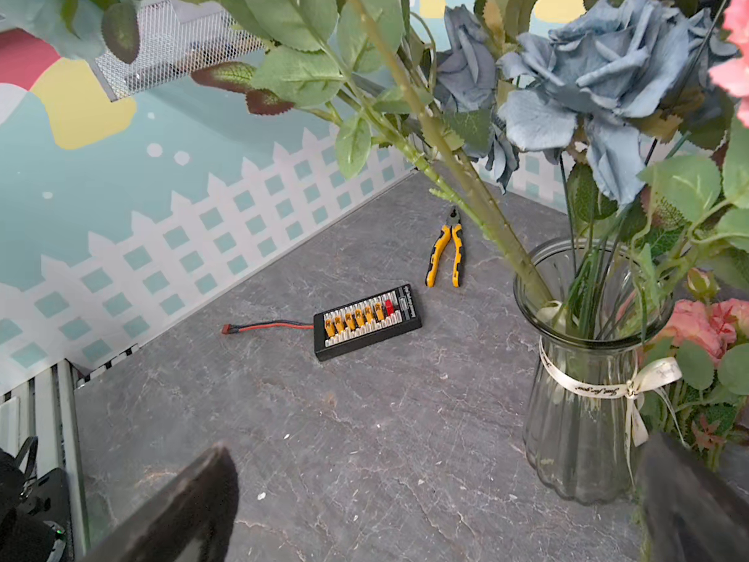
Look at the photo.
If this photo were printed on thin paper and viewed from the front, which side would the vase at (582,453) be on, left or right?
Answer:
right
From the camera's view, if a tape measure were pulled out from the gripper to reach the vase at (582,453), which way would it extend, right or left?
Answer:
right
